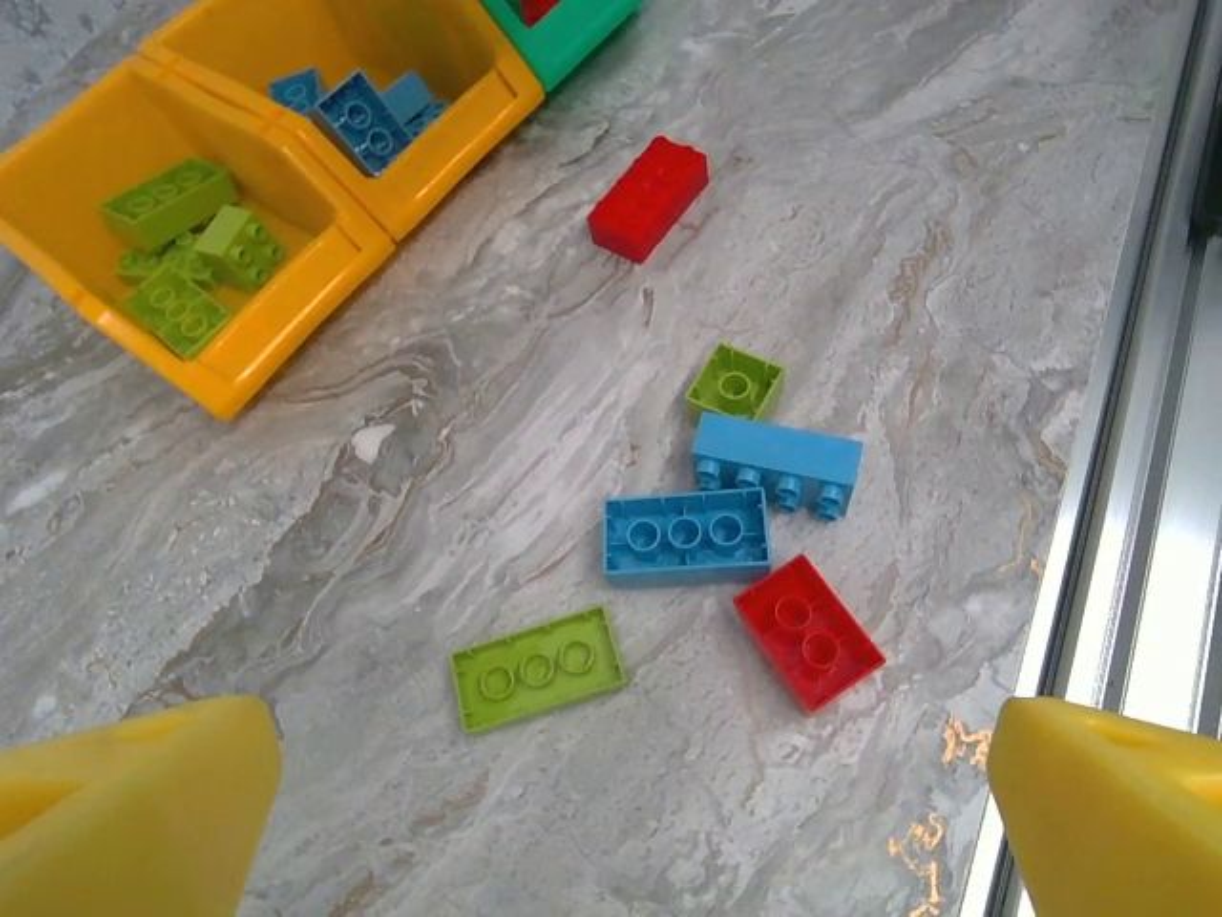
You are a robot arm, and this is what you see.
### How long is the red lego seen at (x=804, y=629), as best you can tell in inches?
1.8 inches

### How much is the width of the red lego seen at (x=804, y=629) in inches?
1.3 inches

### Between the lime green brick seen at (x=235, y=247) and the red lego seen at (x=804, y=629), what's the distance in inches?
13.3 inches

### Which is nearest the camera out of the lime green brick seen at (x=235, y=247) and the red lego seen at (x=804, y=629)?
the red lego

